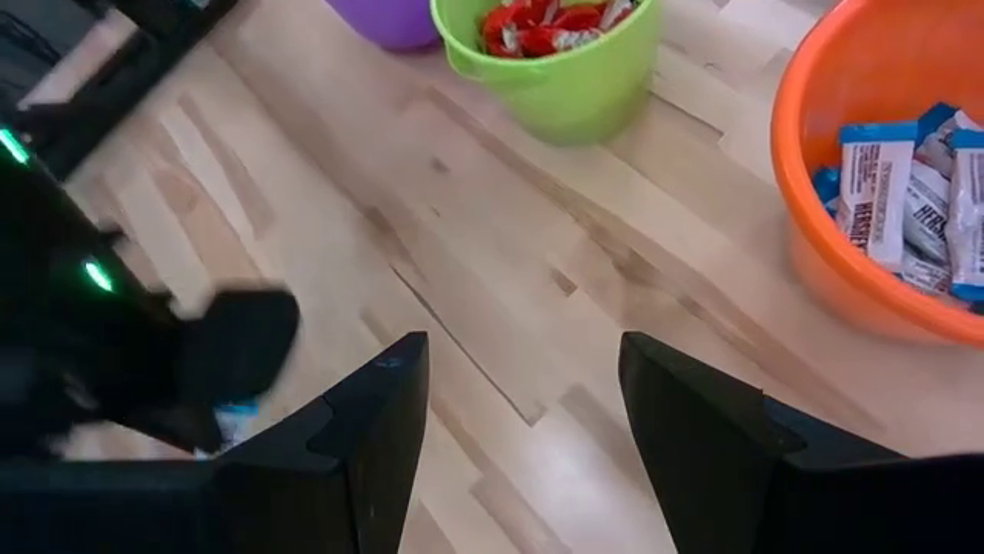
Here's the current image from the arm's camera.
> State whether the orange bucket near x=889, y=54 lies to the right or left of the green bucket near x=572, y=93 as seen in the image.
Right
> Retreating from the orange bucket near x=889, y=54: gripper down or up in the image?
Down
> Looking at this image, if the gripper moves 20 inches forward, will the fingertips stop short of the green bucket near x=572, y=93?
No
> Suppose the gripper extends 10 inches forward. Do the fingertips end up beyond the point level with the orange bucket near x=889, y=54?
Yes
